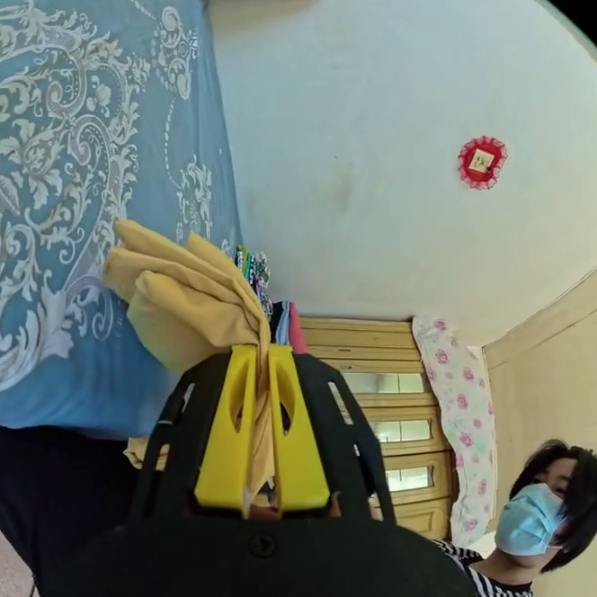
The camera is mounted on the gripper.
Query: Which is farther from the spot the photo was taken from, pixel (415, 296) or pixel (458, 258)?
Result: Looks like pixel (415, 296).
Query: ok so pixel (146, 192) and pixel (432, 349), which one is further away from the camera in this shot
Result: It would be pixel (432, 349).
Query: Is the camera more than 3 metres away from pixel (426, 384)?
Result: no
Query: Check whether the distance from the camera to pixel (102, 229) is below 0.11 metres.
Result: no
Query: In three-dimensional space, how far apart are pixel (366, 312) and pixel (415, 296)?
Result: It's about 0.43 metres.
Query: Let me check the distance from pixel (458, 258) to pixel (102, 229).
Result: Around 1.78 metres, point to point.
